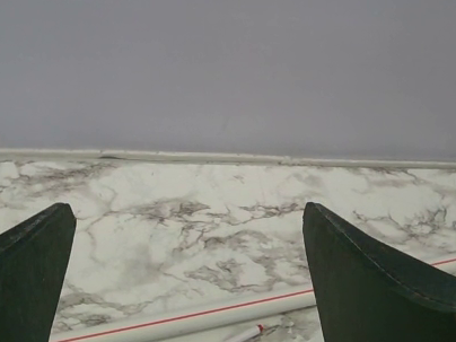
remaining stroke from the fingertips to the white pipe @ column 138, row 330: 7.9cm
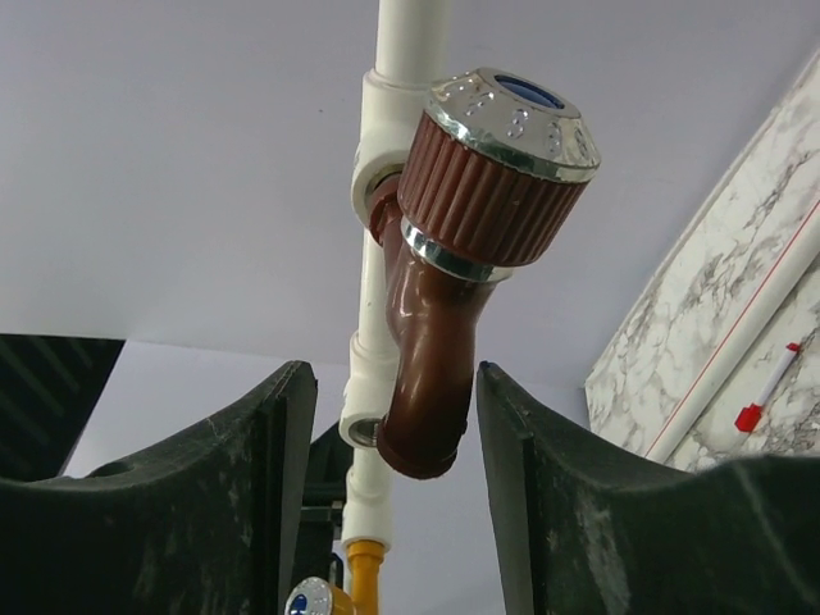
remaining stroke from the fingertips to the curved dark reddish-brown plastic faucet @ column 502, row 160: 1.1cm
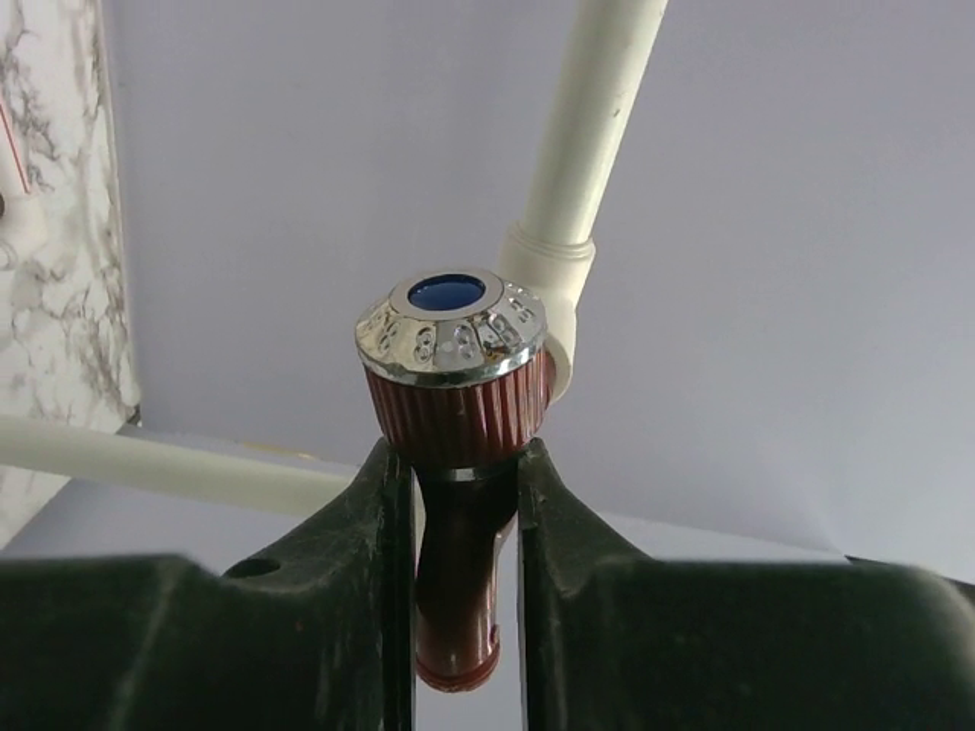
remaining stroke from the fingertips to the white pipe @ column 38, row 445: 8.2cm
